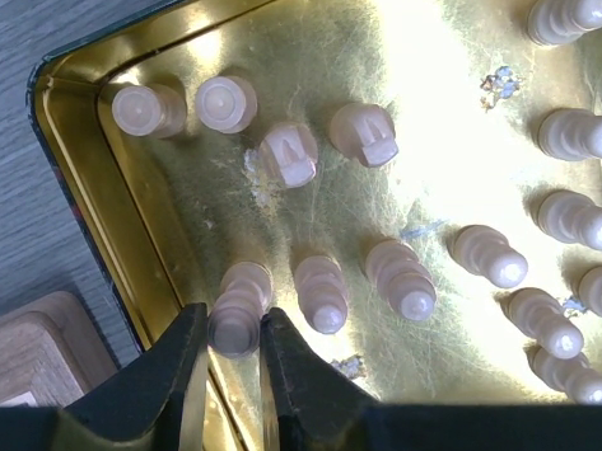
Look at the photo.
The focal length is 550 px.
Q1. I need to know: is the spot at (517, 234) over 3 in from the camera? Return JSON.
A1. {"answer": true}

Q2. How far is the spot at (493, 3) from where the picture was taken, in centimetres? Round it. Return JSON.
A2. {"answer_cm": 17}

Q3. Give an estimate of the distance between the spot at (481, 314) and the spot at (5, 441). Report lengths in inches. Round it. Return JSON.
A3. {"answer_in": 7}

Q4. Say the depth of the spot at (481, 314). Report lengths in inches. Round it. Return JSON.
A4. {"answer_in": 8}

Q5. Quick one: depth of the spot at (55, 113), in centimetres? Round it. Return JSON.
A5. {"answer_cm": 13}

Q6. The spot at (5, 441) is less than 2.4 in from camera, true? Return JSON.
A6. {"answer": true}

